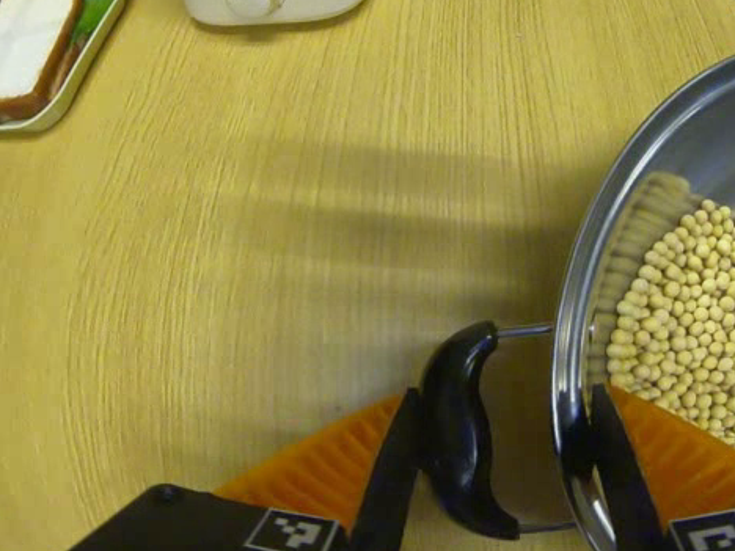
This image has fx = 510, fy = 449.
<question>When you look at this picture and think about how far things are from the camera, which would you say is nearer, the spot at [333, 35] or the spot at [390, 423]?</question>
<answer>spot at [390, 423]</answer>
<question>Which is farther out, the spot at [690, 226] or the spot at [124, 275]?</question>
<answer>spot at [124, 275]</answer>
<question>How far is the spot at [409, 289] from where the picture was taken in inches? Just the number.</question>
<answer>8.1</answer>
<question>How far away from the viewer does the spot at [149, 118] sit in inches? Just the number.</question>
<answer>9.4</answer>
